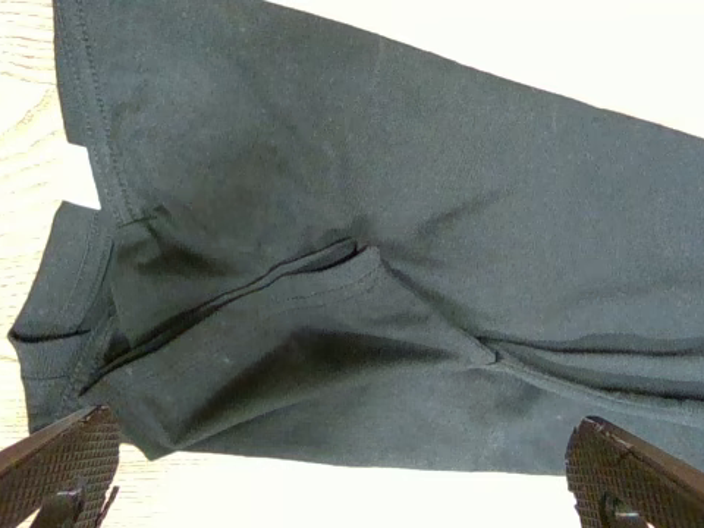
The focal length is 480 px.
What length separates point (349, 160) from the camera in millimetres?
236

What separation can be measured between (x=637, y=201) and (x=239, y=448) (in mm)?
249

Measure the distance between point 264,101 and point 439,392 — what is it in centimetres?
17.4

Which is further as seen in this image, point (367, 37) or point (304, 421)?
point (304, 421)

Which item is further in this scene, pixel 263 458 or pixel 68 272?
pixel 263 458

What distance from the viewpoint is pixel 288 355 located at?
9.89 inches

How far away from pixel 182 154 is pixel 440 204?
0.426 feet

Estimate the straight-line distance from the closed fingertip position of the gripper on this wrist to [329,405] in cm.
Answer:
16.7

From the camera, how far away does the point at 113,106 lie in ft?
0.735

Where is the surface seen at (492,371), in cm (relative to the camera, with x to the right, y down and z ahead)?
(7.5, 5.8, 25.6)

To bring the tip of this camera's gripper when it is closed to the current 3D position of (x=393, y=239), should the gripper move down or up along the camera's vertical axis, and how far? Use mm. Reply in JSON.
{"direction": "up", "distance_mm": 46}

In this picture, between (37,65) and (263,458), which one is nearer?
(37,65)

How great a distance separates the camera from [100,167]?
229 mm

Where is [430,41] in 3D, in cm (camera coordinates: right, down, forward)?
(3.8, -10.7, 23.0)

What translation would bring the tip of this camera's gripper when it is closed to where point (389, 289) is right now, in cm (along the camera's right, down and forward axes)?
(2.1, -2.1, 15.1)

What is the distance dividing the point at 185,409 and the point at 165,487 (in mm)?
50

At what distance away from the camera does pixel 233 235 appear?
23.9cm

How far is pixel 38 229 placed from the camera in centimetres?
23.2

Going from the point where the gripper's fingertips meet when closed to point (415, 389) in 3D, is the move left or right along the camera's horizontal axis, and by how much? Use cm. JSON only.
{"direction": "right", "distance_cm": 3.6}

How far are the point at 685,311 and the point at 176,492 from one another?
0.298 metres

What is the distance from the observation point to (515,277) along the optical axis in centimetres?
25.1

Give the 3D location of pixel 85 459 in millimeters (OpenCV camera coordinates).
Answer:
(-48, 35, 84)

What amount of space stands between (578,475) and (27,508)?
0.095 m

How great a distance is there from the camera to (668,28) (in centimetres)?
23.7

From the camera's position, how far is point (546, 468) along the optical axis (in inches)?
10.59
